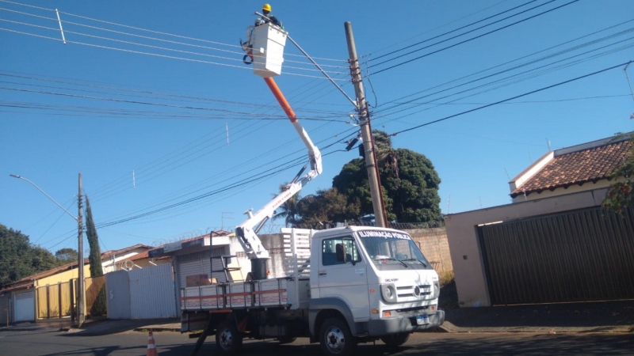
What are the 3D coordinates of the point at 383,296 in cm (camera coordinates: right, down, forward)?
(115, 204, 875)

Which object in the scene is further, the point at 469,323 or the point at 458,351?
the point at 469,323

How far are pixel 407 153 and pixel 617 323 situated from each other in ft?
78.2

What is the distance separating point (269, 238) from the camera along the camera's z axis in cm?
2042

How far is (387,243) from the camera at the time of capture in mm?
9852

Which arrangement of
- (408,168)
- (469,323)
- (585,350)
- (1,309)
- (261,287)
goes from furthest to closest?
(1,309), (408,168), (469,323), (261,287), (585,350)

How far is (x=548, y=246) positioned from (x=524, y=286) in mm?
1269

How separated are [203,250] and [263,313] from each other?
11114 mm

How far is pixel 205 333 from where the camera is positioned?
455 inches

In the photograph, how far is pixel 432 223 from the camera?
2003 cm

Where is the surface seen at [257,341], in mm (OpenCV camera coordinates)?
(-1624, 4500, 13992)

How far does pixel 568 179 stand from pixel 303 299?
11.9 meters

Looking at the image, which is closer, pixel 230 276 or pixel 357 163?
pixel 230 276

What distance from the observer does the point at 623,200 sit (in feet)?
29.9

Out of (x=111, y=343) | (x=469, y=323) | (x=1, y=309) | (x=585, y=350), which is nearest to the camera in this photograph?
(x=585, y=350)

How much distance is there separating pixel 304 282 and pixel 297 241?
0.86m

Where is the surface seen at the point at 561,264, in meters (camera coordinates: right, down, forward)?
(6.22, 2.21, 12.95)

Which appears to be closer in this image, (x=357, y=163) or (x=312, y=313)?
(x=312, y=313)

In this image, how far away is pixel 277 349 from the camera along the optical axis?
1188cm

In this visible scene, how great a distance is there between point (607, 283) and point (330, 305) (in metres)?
7.36

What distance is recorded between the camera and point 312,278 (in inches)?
389

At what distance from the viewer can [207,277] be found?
40.6ft

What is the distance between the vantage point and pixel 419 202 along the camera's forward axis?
32.3 m
